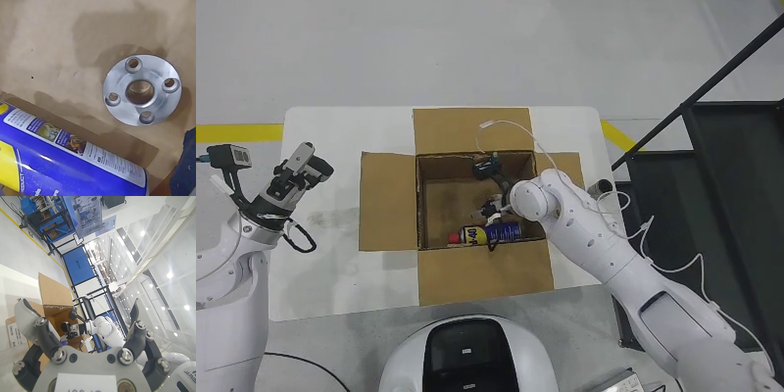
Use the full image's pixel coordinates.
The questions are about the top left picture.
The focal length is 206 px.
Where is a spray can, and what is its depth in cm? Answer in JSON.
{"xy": [52, 164], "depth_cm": 15.3}
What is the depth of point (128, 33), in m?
0.153
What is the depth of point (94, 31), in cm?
15.8
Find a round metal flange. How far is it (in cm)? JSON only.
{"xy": [143, 89], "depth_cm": 15.1}
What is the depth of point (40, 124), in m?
0.172
